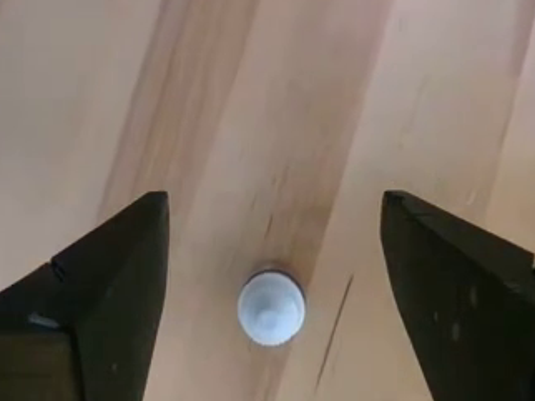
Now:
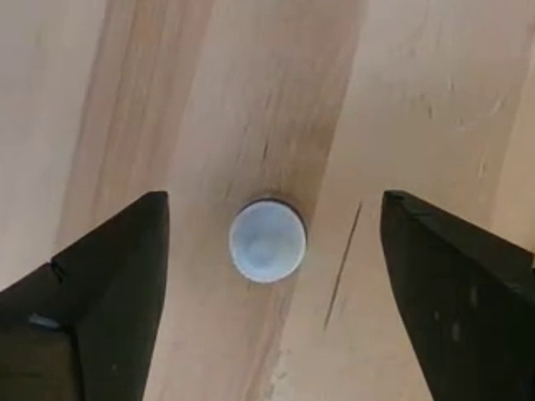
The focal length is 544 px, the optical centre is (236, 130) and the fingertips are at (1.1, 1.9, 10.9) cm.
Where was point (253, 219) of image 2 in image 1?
[259, 289]
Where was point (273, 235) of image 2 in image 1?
[275, 304]
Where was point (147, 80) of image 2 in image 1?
[166, 159]
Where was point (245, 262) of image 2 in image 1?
[250, 325]
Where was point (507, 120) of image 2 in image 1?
[480, 212]
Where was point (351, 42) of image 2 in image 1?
[348, 133]
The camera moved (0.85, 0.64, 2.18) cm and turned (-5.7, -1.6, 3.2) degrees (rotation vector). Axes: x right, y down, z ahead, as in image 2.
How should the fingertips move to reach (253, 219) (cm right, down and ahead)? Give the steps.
Match in image 1: (259, 289)
Lens distortion: small
Without the rotation = (259, 289) rotated by (5.7, 1.6, -3.2) degrees = (281, 230)
Disparity in x = 281 - 253 = 28 px
Pixels from centre = 281 - 236 = 45 px
Depth = (focal length * move right - pixels from centre * move ahead) / disparity = (544 * 0.85 - 45 * 2.18) / 28 = (462.4 - 98.1) / 28 = 364.3 / 28 = 13.0 cm
Right of the camera = (x - centre x) * depth / focal length = (253 - 236) * 13.0 / 544 = 0.4 cm
Down from the camera = (y - centre y) * depth / focal length = (219 - 130) * 13.0 / 544 = 2.1 cm
From the fingertips = (right, down, depth) - fingertips = (0.4, 2.1, 13.0) - (1.1, 1.9, 10.9) = (-0.7, 0.2, 2.1) cm
Would the fingertips close on that exact spot? no
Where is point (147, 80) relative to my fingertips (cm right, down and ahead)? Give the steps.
Match in image 1: (166, 159)
Lens distortion: small
Without the rotation = (166, 159) rotated by (5.7, 1.6, -3.2) degrees = (182, 108)
Disparity in x = 182 - 147 = 35 px
Pixels from centre = 182 - 236 = -54 px
Depth = (focal length * move right - pixels from centre * move ahead) / disparity = (544 * 0.85 - (-54) * 2.18) / 35 = (462.4 - (-117.72)) / 35 = 580.12 / 35 = 16.6 cm
Right of the camera = (x - centre x) * depth / focal length = (147 - 236) * 16.6 / 544 = -2.7 cm
Down from the camera = (y - centre y) * depth / focal length = (80 - 130) * 16.6 / 544 = -1.5 cm
From the fingertips = (right, down, depth) - fingertips = (-2.7, -1.5, 16.6) - (1.1, 1.9, 10.9) = (-3.8, -3.4, 5.7) cm
Would the fingertips close on that exact spot? no
